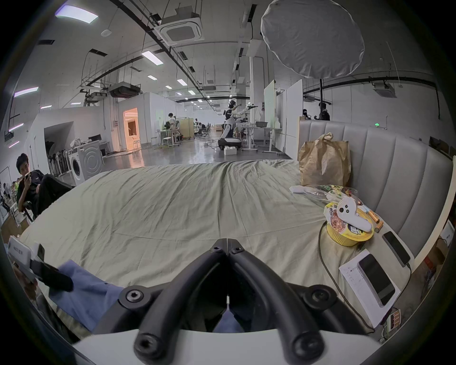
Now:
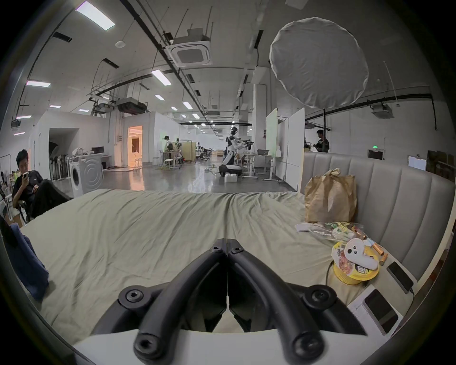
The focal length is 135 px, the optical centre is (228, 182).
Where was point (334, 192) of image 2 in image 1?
[328, 156]
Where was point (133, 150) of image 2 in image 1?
[130, 133]
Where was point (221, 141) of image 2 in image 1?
[219, 116]
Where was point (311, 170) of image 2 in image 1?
[306, 138]
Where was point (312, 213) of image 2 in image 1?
[307, 177]
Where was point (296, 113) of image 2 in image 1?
[294, 85]
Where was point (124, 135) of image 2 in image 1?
[120, 120]
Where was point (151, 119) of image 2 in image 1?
[145, 100]
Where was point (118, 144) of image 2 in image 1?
[114, 129]
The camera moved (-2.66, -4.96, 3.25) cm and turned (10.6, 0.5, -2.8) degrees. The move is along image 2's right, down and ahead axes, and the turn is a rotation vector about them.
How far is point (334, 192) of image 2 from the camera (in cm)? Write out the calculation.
Same point in image 1: (328, 156)
Lens distortion: too large to triangulate
Estimated depth ≈ 49.5 cm
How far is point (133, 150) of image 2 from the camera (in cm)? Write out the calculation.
Same point in image 1: (130, 133)
Lens distortion: too large to triangulate
Estimated depth ≈ 611.7 cm
